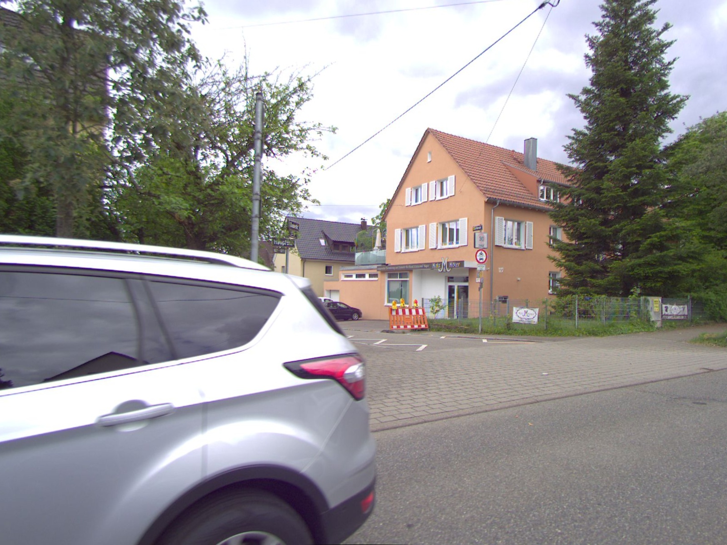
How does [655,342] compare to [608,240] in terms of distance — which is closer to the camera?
[655,342]

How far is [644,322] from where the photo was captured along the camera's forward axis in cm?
1612

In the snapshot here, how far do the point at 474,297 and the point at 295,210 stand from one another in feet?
56.8

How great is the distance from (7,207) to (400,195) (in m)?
26.6

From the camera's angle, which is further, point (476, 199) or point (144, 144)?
point (476, 199)

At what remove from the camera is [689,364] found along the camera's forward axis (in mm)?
9011

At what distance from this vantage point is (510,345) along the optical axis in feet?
37.6

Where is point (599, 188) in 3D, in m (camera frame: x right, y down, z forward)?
(10.33, -3.53, 19.64)

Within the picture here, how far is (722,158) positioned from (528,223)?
35.3 feet

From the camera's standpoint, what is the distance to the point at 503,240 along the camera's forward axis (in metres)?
27.0

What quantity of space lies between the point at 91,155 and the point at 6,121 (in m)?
1.09

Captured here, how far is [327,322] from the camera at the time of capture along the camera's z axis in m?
2.20

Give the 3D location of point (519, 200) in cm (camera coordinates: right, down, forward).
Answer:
(931, -413, 2672)

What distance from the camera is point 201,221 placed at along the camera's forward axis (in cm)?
888

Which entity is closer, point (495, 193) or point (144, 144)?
point (144, 144)

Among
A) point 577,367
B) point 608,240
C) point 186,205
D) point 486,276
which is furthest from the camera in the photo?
point 486,276

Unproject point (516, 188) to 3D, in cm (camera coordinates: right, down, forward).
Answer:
(964, -506, 2817)

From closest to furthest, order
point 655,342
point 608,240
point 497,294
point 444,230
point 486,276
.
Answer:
1. point 655,342
2. point 608,240
3. point 497,294
4. point 486,276
5. point 444,230

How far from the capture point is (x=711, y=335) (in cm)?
1281

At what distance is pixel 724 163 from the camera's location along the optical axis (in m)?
19.9

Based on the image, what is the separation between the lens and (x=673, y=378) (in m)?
7.78

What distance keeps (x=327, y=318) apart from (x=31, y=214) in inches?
329

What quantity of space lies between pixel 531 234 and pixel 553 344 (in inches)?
690
